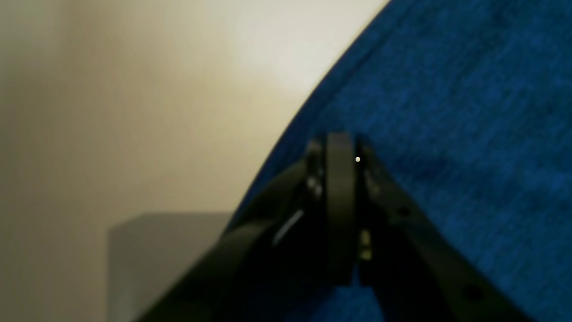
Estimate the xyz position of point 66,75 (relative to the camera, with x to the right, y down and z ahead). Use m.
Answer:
(-0.077, -0.030, 0.140)

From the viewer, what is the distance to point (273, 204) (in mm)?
88

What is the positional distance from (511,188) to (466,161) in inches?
0.75

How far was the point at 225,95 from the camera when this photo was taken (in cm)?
12.7

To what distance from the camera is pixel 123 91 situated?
134mm

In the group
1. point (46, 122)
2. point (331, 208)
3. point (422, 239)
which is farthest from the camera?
point (46, 122)

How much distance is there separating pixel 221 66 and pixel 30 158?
0.07 meters

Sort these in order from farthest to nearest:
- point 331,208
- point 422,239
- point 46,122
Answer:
1. point 46,122
2. point 331,208
3. point 422,239

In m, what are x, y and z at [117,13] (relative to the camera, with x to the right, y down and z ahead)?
(-0.060, -0.053, 0.140)

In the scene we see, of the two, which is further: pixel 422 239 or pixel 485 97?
pixel 485 97

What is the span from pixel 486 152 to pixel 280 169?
0.07 m

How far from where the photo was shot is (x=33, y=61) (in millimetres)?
144

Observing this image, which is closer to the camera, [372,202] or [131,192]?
[372,202]

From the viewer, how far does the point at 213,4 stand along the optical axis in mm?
132

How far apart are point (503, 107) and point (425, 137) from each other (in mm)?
30

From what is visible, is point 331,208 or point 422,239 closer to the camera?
point 422,239

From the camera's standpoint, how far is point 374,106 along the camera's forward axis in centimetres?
12.5

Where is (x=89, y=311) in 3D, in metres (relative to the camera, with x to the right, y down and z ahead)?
(-0.064, 0.050, 0.125)

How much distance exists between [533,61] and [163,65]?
0.13m

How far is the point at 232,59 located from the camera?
12.8 centimetres

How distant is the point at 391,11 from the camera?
12.3cm

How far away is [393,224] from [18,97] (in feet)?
0.46

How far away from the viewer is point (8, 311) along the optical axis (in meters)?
0.13
